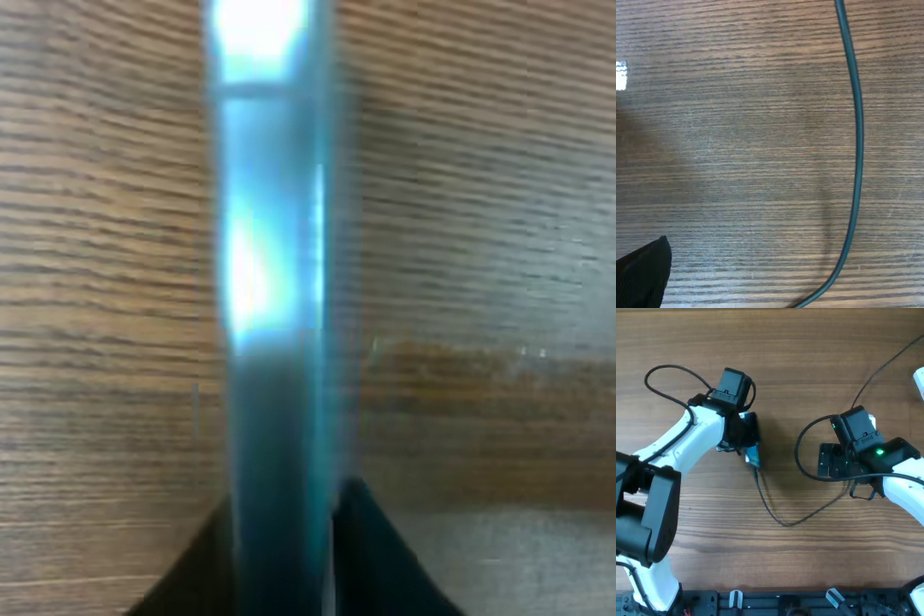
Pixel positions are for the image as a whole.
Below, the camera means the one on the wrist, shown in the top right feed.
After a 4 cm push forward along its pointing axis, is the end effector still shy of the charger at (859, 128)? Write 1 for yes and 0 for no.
1
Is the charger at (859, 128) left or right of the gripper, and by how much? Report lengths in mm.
32 mm to the right
